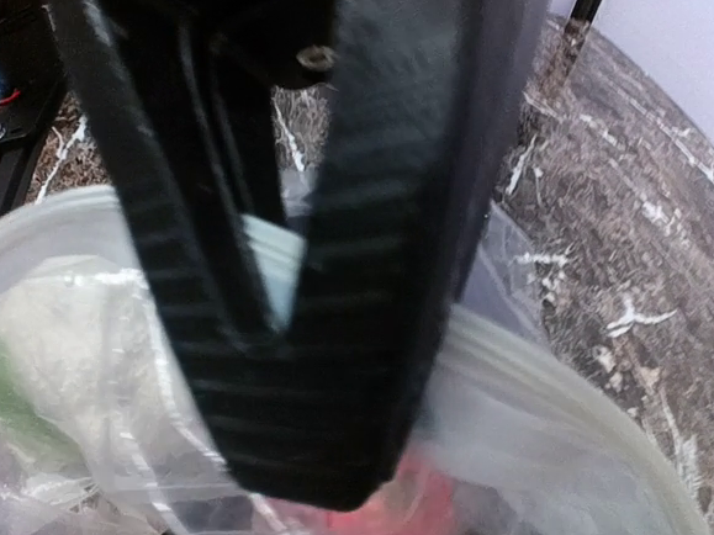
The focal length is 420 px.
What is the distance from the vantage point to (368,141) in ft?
0.089

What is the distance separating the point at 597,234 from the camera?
0.257m

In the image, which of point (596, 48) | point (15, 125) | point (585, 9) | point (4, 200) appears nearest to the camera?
point (4, 200)

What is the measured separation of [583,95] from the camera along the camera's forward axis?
373 millimetres

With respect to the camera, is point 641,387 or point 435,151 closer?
point 435,151

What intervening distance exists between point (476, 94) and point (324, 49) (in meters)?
0.046

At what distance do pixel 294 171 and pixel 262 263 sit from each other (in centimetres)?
22.0

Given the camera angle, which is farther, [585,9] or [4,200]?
[585,9]

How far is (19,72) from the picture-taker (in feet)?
0.829

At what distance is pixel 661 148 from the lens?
345 mm

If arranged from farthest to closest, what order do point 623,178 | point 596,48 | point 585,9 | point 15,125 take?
1. point 585,9
2. point 596,48
3. point 623,178
4. point 15,125

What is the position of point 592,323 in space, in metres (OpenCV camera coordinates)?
(0.135, 0.032, 0.216)

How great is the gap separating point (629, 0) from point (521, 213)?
0.558 meters

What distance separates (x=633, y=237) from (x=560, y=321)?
11.2 centimetres

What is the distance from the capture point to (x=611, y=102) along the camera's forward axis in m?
0.377

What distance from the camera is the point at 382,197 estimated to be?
0.027 m

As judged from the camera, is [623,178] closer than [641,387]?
No

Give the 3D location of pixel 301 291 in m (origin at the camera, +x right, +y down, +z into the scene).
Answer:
(-0.004, 0.002, 0.030)

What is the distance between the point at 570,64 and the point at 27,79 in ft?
1.844

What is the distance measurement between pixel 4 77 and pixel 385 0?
404mm

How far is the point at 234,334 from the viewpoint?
3.4 cm

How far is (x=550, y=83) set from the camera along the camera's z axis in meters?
0.372

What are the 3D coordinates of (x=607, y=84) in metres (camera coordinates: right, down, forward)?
(0.295, -0.214, 0.405)
